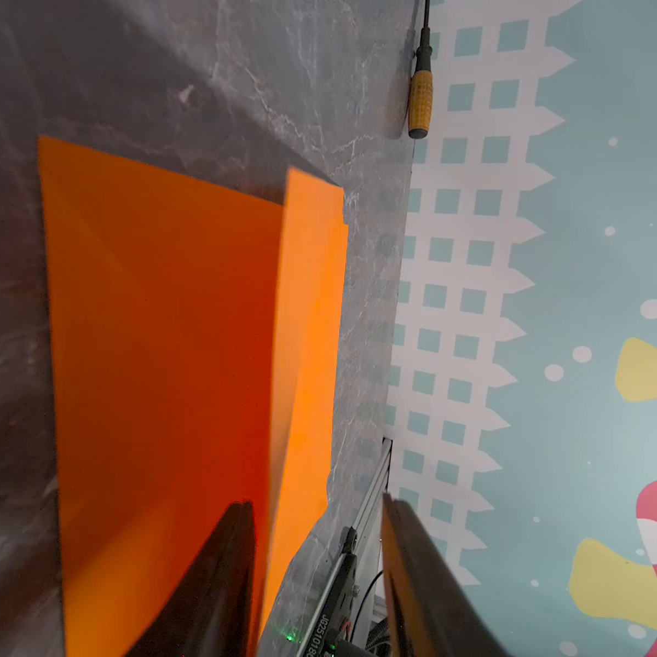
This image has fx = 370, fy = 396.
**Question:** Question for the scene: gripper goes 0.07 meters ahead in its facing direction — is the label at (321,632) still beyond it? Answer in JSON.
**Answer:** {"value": true}

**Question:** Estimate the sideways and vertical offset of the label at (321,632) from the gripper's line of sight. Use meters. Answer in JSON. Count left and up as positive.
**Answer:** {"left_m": -0.007, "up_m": -0.261}

